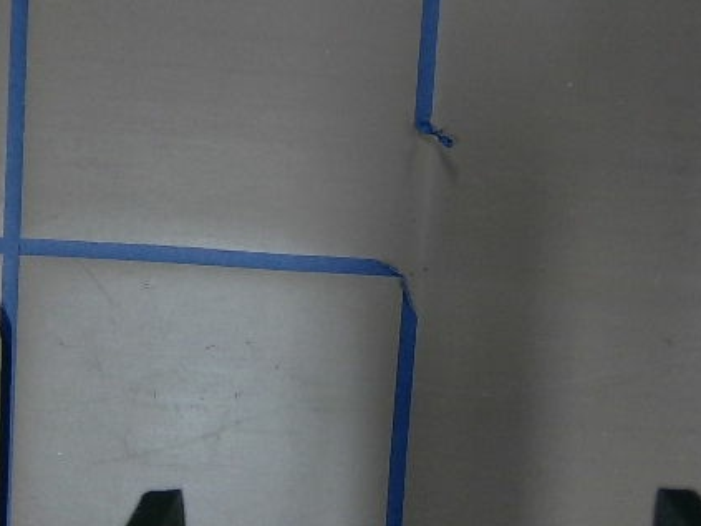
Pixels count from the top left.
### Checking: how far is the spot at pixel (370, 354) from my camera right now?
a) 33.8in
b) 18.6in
b) 18.6in

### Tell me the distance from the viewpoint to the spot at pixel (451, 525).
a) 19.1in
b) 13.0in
a) 19.1in

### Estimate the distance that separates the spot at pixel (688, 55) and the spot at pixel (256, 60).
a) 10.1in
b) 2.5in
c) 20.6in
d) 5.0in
a) 10.1in

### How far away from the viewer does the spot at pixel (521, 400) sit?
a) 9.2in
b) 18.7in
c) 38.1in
b) 18.7in

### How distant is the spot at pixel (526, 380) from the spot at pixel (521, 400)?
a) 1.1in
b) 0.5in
b) 0.5in

